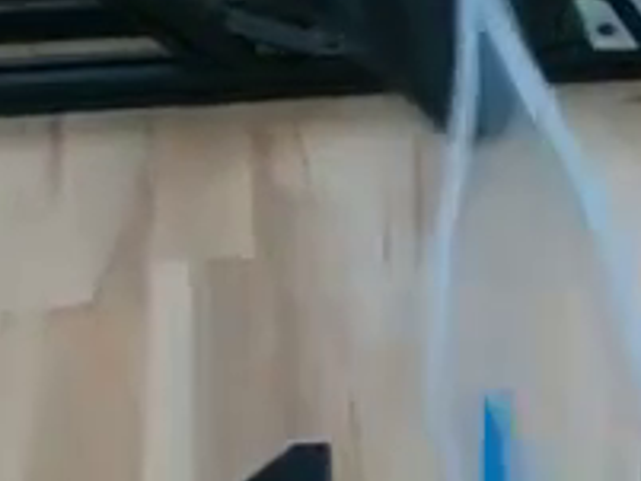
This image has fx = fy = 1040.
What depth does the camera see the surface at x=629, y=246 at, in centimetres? ~44.1 centimetres.
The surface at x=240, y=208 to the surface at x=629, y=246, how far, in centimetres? ~17.1 centimetres.
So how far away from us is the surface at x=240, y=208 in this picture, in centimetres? ~46.1 centimetres.
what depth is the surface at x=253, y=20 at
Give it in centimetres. ~49.1 centimetres.
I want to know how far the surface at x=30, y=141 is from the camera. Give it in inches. ~19.4 inches.
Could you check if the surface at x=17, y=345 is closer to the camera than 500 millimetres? Yes.
